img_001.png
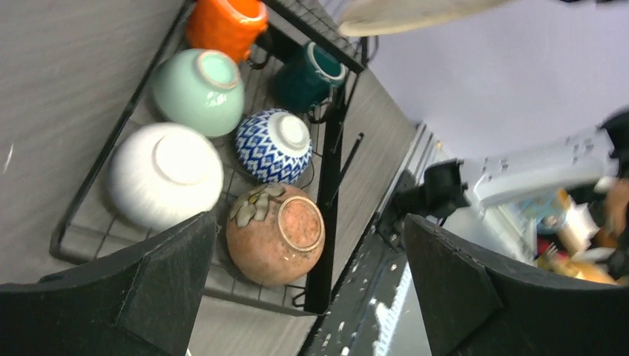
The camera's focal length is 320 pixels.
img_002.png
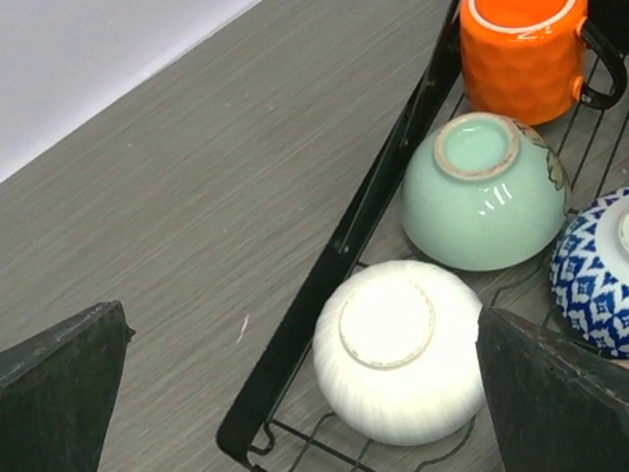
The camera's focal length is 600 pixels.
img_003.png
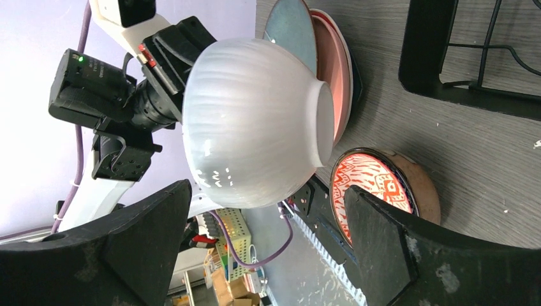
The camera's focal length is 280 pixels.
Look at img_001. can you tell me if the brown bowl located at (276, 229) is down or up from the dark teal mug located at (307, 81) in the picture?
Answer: Down
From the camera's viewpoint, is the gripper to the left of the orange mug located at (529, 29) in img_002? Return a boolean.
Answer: True
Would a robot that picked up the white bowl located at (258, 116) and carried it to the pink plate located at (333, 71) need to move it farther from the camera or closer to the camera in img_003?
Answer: Farther
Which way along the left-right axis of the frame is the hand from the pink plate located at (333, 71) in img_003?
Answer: Left
